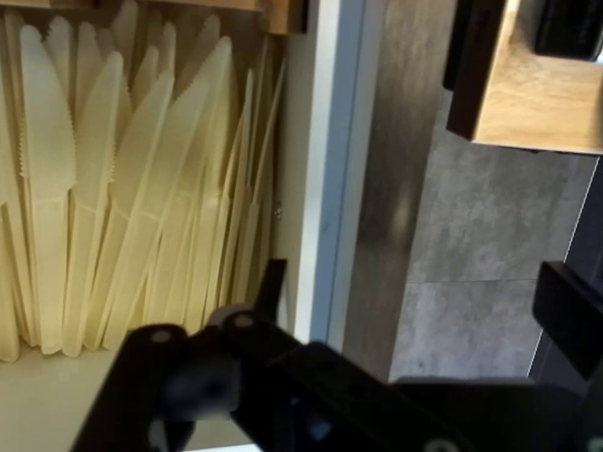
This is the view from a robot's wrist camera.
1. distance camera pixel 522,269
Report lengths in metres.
1.081 m.
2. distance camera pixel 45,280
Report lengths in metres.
0.219 m.
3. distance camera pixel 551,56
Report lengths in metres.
0.200 m.
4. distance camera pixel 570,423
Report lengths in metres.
0.075 m.
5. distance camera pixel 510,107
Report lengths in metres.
0.217 m.
